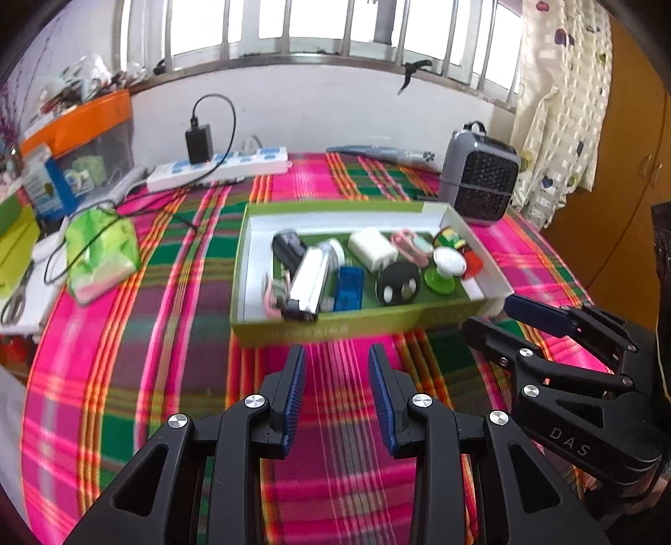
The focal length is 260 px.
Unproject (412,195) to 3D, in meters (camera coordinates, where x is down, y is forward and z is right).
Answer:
(-0.141, 0.374, 0.122)

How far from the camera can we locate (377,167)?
1.460 ft

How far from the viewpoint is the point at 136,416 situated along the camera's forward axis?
12.9 centimetres

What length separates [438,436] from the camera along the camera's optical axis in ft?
0.197

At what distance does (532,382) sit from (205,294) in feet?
0.795

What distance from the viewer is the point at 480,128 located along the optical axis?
283 millimetres

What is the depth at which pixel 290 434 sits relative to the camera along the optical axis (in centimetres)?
7.4

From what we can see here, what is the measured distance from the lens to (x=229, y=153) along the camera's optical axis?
0.397 meters

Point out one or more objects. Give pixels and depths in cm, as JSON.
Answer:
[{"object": "plaid cloth", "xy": [176, 318], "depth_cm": 19.2}, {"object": "green tray", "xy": [357, 329], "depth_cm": 18.4}]

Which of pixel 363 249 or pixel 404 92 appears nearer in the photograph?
pixel 363 249

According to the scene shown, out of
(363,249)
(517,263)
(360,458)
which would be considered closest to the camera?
(360,458)

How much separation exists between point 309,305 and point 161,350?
0.428ft

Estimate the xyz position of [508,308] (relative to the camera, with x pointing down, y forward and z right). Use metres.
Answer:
(0.017, 0.156, 0.126)

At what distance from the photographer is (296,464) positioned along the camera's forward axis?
130 millimetres

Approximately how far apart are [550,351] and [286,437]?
0.271 metres

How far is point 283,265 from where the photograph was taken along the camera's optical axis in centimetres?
23.9

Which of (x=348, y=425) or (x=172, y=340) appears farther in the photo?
(x=172, y=340)

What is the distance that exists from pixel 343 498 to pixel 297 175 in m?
0.413
